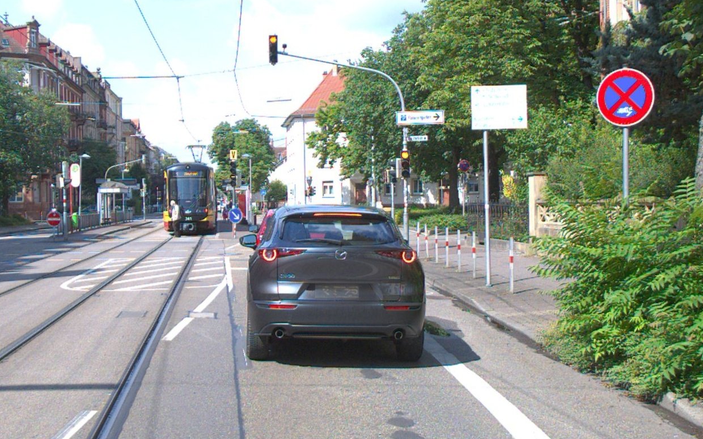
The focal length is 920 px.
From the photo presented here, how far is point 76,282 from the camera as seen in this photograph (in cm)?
1814

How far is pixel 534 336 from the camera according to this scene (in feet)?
36.7

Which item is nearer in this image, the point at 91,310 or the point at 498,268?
the point at 91,310

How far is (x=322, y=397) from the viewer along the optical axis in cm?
819

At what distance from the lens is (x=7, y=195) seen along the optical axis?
73.3 meters

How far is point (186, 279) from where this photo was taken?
18.5 metres

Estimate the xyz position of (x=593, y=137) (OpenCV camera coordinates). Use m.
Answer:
(6.35, -2.04, 24.38)

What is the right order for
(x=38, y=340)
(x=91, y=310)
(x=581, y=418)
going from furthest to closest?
(x=91, y=310), (x=38, y=340), (x=581, y=418)

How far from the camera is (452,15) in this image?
36.5m

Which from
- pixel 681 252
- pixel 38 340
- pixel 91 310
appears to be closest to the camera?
pixel 681 252

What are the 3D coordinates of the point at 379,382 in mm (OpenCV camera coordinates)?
(252, 1409, 8367)

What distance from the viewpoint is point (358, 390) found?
7771 mm

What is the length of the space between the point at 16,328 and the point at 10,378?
11.4ft

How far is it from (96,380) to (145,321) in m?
4.01

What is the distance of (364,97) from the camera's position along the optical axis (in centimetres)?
4838

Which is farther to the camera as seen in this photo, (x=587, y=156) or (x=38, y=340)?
(x=587, y=156)

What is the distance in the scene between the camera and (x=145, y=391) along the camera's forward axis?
7.42m

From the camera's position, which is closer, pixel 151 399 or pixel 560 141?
pixel 151 399

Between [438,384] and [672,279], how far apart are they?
7.03 ft

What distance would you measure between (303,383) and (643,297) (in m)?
3.21

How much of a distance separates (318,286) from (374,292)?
530 millimetres

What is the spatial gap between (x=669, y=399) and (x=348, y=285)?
2.96m

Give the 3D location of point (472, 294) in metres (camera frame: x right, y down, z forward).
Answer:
(2.06, 1.22, 15.80)
